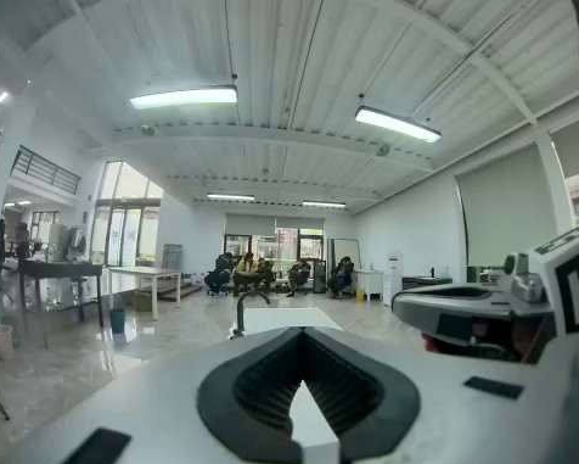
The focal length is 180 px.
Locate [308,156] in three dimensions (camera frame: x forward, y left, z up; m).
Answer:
(3.118, -0.327, 1.346)

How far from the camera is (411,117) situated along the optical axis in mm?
1763

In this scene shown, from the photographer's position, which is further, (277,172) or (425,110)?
(277,172)

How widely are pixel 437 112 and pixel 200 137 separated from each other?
3.171 metres

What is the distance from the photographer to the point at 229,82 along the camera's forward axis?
64.26 inches

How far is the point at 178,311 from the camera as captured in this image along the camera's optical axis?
9.911 ft

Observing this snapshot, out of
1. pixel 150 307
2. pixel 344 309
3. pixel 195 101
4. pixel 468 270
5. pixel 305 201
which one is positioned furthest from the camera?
pixel 305 201

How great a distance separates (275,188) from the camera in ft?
14.070

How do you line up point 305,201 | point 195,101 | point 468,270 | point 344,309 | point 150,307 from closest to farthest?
point 195,101 < point 468,270 < point 150,307 < point 344,309 < point 305,201

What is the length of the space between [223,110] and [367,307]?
4.558 metres

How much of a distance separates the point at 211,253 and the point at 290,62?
203.20 inches

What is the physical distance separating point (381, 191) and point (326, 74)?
342.8 centimetres

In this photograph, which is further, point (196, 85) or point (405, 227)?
point (405, 227)

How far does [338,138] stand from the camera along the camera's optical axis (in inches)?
98.90

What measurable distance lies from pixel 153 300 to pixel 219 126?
2.779m

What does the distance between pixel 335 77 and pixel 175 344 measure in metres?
3.497

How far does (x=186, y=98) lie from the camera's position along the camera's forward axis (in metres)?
1.466

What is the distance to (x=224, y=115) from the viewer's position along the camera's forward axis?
215.7cm

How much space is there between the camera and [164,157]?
309.2 centimetres

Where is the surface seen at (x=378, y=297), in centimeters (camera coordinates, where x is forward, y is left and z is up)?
(454.6, -244.0, -181.1)

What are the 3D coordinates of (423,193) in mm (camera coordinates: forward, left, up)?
(3226, -2773, 821)

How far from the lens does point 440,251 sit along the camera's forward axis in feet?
9.210

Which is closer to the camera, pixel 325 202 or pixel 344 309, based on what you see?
pixel 344 309
